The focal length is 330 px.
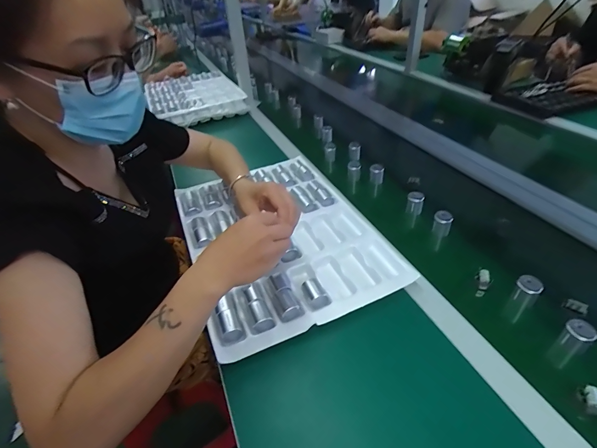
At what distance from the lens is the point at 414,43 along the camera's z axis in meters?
1.27

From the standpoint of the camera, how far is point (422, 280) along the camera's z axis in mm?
496

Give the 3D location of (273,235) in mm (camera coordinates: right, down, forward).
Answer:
(-31, 14, 399)

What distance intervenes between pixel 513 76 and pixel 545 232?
0.88m

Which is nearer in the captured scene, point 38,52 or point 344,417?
point 38,52

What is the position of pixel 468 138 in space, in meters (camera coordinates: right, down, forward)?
(0.698, -0.351, 1.343)

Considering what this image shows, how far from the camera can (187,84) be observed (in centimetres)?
122.6

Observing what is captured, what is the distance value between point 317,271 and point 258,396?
20.0cm

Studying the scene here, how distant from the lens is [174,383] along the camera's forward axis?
650mm

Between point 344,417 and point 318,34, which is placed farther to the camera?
point 318,34

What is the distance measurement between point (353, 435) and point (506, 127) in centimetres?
125.0

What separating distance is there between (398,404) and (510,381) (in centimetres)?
14.0

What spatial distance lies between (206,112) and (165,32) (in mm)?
999

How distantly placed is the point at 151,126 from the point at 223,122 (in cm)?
52.8

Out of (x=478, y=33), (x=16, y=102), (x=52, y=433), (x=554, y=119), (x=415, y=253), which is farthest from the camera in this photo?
(x=478, y=33)

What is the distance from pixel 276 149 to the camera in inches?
45.99

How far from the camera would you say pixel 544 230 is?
55.4cm

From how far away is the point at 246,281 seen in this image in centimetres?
39.3

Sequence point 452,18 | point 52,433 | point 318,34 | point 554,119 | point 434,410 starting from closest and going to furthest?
point 52,433, point 434,410, point 554,119, point 452,18, point 318,34

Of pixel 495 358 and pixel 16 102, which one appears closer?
pixel 16 102

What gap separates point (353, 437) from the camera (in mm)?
422

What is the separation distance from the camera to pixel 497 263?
0.56 meters

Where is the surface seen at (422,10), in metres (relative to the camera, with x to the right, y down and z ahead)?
(0.454, -0.784, 1.201)
